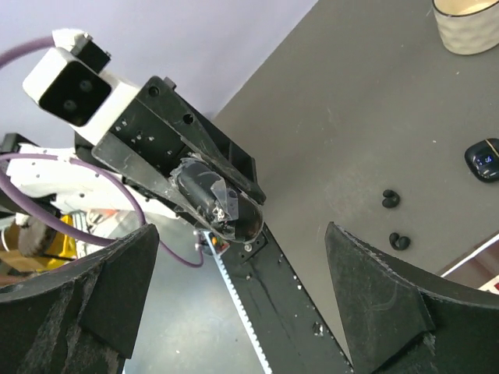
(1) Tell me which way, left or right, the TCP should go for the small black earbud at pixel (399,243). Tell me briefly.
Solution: My answer: right.
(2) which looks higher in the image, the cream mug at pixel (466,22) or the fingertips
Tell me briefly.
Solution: The cream mug at pixel (466,22) is higher in the image.
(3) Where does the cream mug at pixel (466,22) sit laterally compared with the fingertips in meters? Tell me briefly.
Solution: Just about 0.274 metres right.
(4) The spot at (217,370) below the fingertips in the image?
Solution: Yes.
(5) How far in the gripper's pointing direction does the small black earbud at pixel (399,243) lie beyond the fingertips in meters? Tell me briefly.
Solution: Approximately 0.127 metres.
